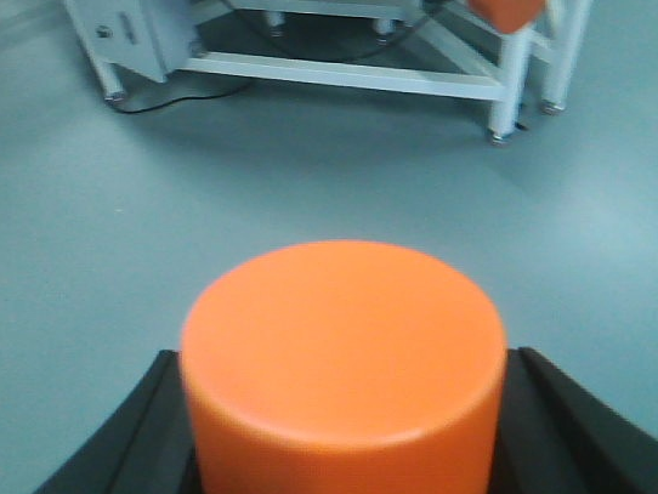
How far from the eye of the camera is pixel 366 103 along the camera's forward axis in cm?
172.5

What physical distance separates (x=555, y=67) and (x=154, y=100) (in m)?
1.141

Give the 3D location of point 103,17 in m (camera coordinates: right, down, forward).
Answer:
(-0.551, -0.564, 1.487)

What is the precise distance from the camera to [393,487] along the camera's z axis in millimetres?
77

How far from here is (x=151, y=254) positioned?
1.405 m

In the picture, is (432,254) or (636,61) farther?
(636,61)

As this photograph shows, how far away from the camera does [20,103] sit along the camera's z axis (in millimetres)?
1833

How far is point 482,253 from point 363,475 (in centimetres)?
130.5

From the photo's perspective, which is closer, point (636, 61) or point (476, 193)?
point (476, 193)

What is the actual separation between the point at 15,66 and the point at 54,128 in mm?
408

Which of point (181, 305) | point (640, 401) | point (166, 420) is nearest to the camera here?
point (166, 420)

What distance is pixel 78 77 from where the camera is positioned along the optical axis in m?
1.914

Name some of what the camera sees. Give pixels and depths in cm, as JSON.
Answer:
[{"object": "orange capacitor", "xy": [341, 373], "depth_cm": 8.0}]

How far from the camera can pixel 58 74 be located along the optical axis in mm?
1927

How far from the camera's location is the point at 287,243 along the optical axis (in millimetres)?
1397

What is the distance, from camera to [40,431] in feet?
3.782

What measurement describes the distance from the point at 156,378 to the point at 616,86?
1856 mm

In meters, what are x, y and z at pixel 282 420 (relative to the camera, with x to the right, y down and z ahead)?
(-0.006, 0.022, 0.076)
